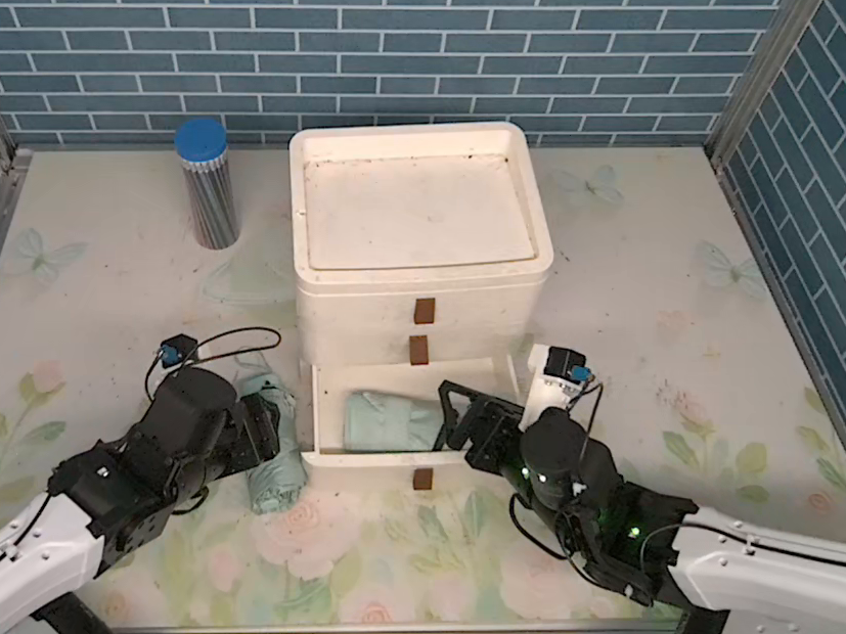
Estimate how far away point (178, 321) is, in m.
1.038
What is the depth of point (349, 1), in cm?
106.2
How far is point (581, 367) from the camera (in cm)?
74.2
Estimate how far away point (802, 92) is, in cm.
107.5
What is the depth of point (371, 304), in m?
0.806
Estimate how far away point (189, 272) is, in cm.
107.9
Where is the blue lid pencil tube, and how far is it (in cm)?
(201, 144), 96.1 cm
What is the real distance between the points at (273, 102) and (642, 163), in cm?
61.1
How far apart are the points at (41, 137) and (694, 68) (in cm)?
105.3
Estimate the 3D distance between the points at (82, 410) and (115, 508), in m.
0.405
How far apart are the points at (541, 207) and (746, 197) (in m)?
0.597
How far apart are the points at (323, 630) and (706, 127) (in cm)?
97.8
